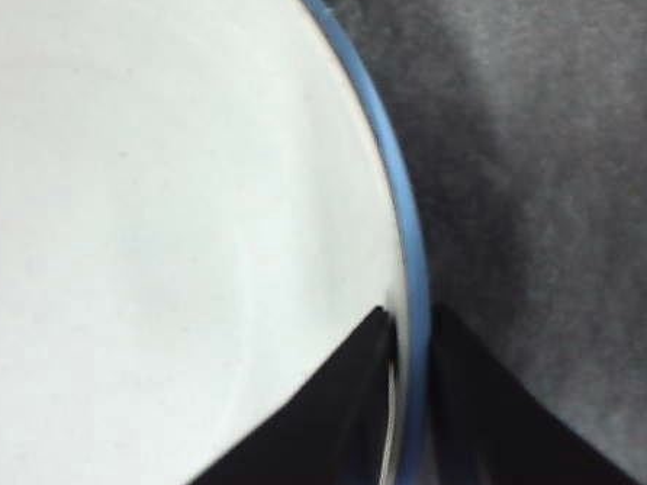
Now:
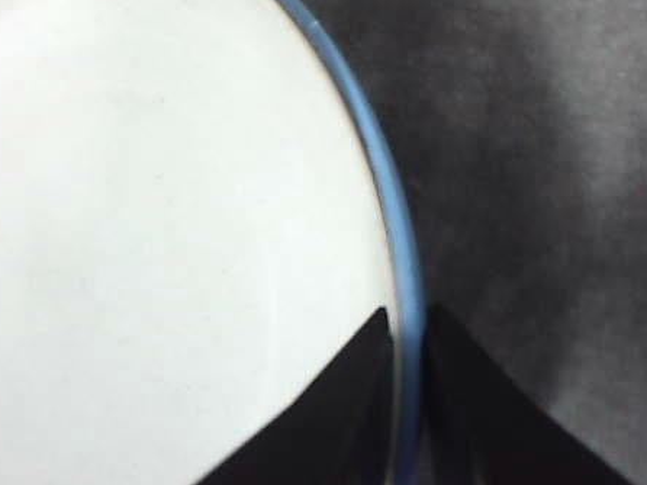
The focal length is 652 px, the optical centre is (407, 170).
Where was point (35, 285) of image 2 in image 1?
out of view
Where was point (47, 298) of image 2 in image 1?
out of view
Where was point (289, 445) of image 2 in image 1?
on the gripper
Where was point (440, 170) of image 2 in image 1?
out of view
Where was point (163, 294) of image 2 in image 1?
out of view
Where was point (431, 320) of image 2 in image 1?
on the gripper
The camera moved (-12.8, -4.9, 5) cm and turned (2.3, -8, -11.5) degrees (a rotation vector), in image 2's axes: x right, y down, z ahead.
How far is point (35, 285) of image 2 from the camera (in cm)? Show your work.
In image 1: out of view, so can't triangulate
Estimated depth ~ 16.8 cm
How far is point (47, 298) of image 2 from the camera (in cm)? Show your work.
In image 1: out of view, so can't triangulate
Estimated depth ~ 16.6 cm
